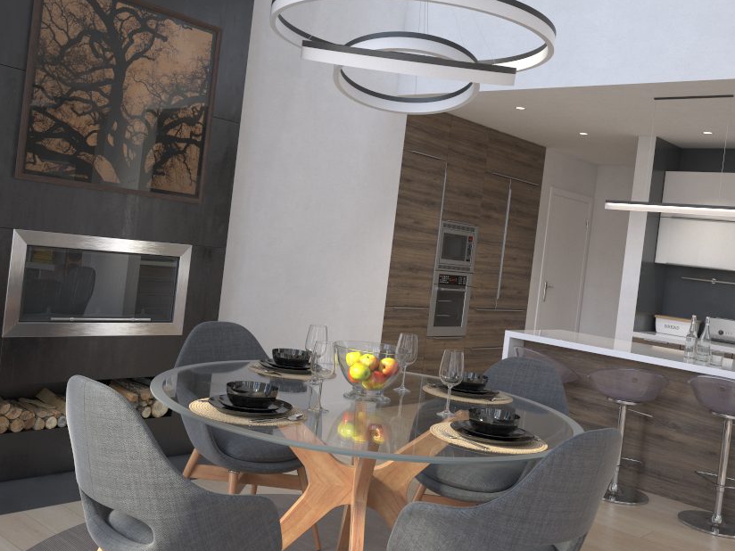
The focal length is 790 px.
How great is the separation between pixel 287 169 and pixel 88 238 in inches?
67.3

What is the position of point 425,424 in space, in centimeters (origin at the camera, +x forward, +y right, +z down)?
(251, 18, 47)

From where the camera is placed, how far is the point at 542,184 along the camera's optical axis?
7.94 m

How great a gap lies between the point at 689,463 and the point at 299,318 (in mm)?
2677

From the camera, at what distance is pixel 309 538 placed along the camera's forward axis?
3.49 m

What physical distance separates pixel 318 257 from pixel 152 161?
1.76 metres

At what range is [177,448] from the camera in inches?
179

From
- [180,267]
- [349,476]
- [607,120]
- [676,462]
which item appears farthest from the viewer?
[607,120]

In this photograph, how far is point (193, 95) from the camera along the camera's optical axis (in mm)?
4314

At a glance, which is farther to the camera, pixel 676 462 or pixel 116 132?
pixel 676 462

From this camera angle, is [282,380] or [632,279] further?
[632,279]

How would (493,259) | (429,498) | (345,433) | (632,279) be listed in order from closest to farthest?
(345,433)
(429,498)
(632,279)
(493,259)

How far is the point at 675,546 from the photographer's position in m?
3.98

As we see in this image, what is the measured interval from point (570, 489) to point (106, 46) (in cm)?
308

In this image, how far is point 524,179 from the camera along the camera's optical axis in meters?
7.66

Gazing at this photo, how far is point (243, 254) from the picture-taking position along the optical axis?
514 cm

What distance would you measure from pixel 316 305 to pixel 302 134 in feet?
4.01

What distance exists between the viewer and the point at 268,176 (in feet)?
17.2

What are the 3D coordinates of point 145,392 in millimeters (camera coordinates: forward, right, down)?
(4340, -1210, 640)

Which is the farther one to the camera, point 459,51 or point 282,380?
point 282,380

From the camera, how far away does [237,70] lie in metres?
4.54

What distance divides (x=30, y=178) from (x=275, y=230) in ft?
6.23

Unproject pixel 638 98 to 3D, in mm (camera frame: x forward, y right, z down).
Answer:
(5260, 1812, -1185)
